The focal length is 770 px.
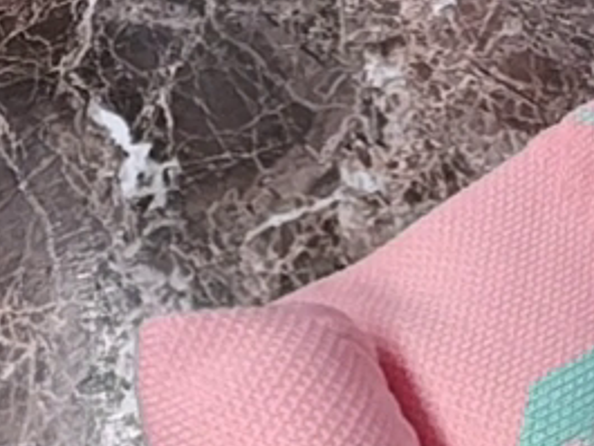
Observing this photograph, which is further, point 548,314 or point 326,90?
point 326,90

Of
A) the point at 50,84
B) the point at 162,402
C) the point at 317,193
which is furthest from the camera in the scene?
the point at 50,84

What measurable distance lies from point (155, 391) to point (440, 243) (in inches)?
2.03

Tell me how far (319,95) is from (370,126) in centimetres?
1.3

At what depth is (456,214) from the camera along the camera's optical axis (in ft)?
0.409

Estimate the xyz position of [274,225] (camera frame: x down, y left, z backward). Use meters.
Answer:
(0.000, 0.004, -0.145)

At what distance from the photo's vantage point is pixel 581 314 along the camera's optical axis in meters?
0.109

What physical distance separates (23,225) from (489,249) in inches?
3.73

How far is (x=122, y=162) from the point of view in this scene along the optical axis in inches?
6.17

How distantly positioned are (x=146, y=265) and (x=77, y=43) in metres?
0.063

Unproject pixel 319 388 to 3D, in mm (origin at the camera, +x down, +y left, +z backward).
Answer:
(20, -3, -89)

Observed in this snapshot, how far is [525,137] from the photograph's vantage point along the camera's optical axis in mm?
144

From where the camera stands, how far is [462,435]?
3.99 inches

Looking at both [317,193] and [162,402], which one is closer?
[162,402]

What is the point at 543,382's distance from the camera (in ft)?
0.341

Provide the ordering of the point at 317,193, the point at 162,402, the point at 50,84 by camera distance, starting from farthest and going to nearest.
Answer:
the point at 50,84 → the point at 317,193 → the point at 162,402

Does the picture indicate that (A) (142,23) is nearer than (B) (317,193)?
No

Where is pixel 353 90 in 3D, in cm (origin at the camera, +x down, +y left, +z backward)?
(-2.7, -1.1, -15.5)

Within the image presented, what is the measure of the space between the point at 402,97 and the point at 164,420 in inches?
3.42

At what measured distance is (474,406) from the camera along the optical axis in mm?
103

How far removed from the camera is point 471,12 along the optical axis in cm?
15.9

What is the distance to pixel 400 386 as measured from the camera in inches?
4.24
